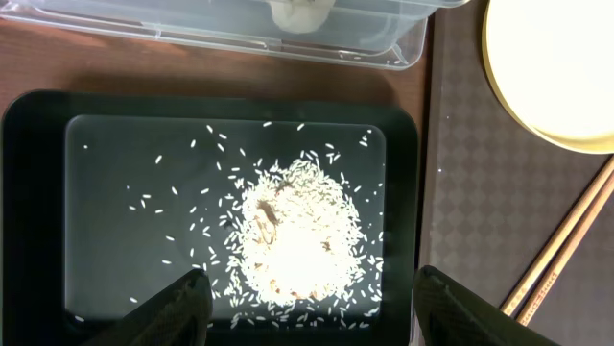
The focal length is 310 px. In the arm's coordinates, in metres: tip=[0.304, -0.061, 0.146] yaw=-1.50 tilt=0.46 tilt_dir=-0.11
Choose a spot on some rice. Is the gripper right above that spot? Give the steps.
Rice: pixel (289, 241)
Spot straight below the gripper: (290, 216)
Offset right in the image ≈ -0.001 m
Offset up in the image ≈ -0.020 m
Image right, in the arm's axes = (cos(yaw), sin(yaw)) = (cos(-1.50), sin(-1.50)) = (0.071, -0.997)
Image up, in the arm's axes = (-sin(yaw), cos(yaw)) = (0.997, 0.071)
Move = offset right × image right + offset up × image up = -0.001 × (0.071, -0.997) + (-0.020) × (0.997, 0.071) = (-0.020, 0.000) m
New position = tip + move = (0.304, -0.061) + (-0.020, 0.000) = (0.284, -0.061) m
Distance to move = √((-0.020)² + 0.000²) = 0.02000 m
Lined up (within 0.02 m)? 0.02000 ≥ 0.02, so no
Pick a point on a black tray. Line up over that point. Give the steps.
Black tray: pixel (38, 193)
Spot straight below the gripper: (290, 216)
Offset right in the image ≈ -0.176 m
Offset up in the image ≈ 0.018 m
Image right, in the arm's axes = (cos(yaw), sin(yaw)) = (cos(-1.50), sin(-1.50)) = (0.071, -0.997)
Image up, in the arm's axes = (-sin(yaw), cos(yaw)) = (0.997, 0.071)
Move = offset right × image right + offset up × image up = -0.176 × (0.071, -0.997) + 0.018 × (0.997, 0.071) = (0.005, 0.177) m
New position = tip + move = (0.304, -0.061) + (0.005, 0.177) = (0.309, 0.116) m
Distance to move = √(0.005² + 0.177²) = 0.177 m
Lined up already (within 0.02 m)? 0.177 ≥ 0.02, so no
